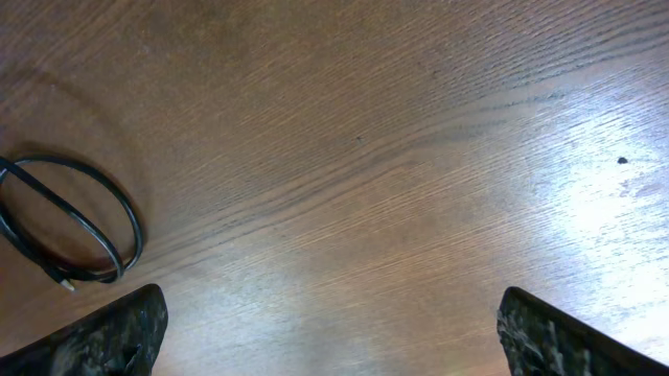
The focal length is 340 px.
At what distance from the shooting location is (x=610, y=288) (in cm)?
26.5

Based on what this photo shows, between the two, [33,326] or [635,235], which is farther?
[33,326]

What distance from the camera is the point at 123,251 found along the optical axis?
1.018 ft

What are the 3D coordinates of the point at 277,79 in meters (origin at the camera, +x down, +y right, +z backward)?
(-0.070, -0.035, -0.221)

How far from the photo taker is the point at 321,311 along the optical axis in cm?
31.6

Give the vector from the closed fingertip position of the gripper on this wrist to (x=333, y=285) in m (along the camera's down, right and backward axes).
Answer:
(0.052, 0.002, -0.204)

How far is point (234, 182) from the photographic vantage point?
0.26 metres

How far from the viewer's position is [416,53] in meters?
0.20

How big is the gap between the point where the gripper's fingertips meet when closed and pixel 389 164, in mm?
158

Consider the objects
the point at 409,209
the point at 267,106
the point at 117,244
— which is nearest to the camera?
the point at 267,106

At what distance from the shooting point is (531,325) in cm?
8.1

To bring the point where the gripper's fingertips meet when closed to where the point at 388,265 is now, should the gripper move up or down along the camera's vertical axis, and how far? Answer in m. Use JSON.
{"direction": "down", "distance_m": 0.031}

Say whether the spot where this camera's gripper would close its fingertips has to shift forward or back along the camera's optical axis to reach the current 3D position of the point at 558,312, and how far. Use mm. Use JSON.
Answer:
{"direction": "back", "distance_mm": 19}

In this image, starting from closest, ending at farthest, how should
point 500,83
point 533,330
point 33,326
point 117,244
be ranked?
point 533,330 → point 500,83 → point 117,244 → point 33,326

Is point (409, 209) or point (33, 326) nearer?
point (409, 209)

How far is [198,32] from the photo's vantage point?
213mm

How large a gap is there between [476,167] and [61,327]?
0.46 meters

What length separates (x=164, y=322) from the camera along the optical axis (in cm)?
9.5

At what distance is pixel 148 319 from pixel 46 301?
386mm

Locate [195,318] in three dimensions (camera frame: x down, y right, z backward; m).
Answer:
(0.133, -0.137, -0.342)

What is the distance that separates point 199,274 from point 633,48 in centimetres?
35.4

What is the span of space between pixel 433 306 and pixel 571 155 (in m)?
0.16

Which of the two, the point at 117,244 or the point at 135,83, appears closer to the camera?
the point at 135,83

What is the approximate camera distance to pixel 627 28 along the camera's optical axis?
0.18m

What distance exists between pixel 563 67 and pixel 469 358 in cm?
26.6

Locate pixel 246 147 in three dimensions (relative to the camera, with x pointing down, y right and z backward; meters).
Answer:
(-0.028, -0.062, -0.247)

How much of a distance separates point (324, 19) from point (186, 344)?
0.35 meters
